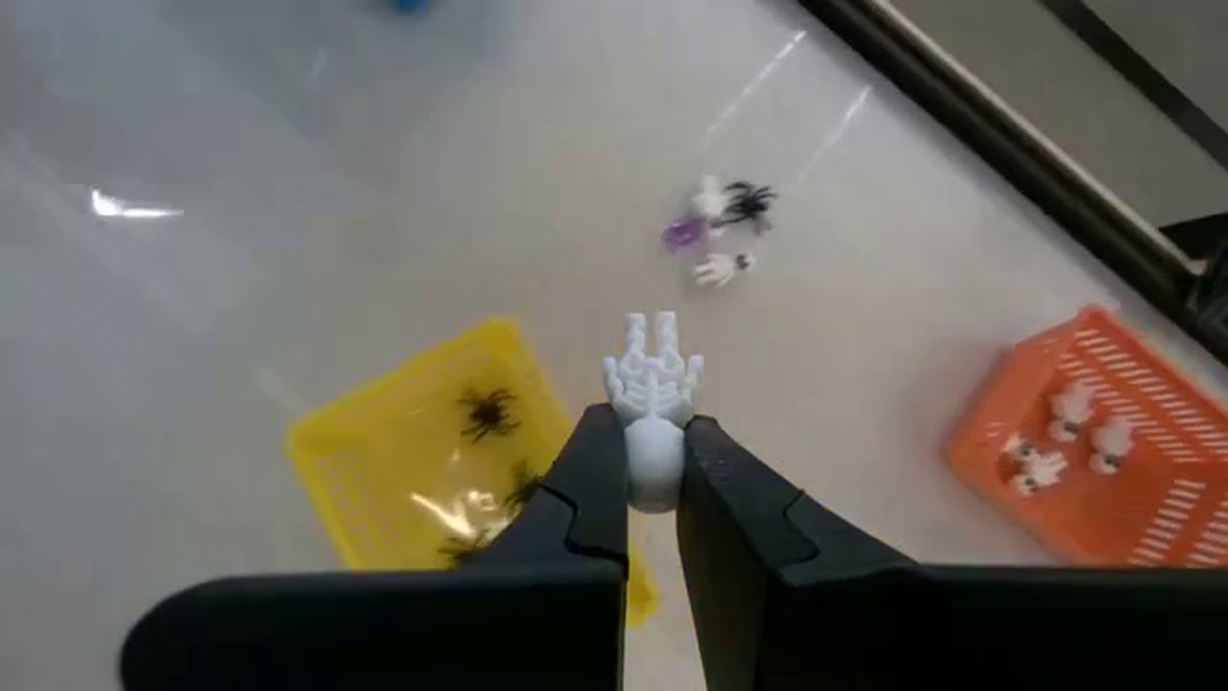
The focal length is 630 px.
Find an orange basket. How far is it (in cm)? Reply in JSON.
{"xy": [1075, 452], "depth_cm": 36.4}
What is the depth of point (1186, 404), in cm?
33.1
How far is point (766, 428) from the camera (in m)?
0.35
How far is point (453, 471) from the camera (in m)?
0.33
